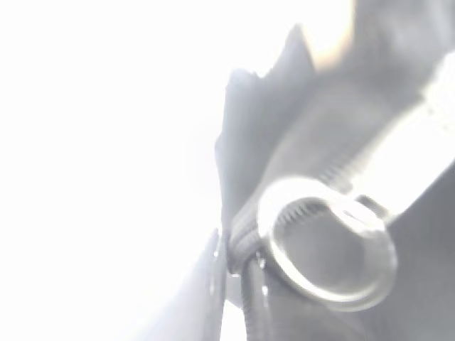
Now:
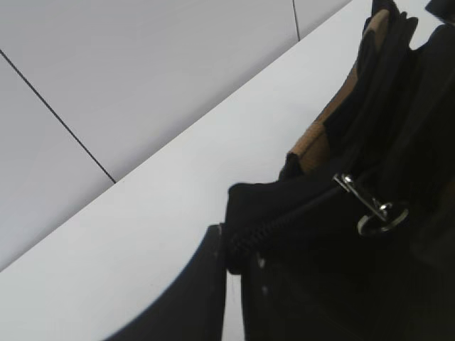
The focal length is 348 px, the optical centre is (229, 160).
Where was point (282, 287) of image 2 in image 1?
on the gripper
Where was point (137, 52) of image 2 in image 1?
out of view
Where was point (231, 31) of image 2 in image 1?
out of view
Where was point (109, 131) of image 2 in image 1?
out of view
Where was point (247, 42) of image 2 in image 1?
out of view
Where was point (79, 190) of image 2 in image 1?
out of view
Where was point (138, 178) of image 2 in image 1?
out of view
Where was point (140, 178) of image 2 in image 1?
out of view
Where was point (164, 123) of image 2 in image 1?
out of view
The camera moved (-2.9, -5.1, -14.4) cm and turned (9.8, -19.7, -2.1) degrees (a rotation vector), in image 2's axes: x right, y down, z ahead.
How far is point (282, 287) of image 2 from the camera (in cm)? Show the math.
Match in image 1: it moves with the camera, so can't triangulate
Depth ~ 8.0 cm
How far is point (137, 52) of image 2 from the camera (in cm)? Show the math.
Match in image 1: out of view, so can't triangulate
Depth ~ 41.0 cm
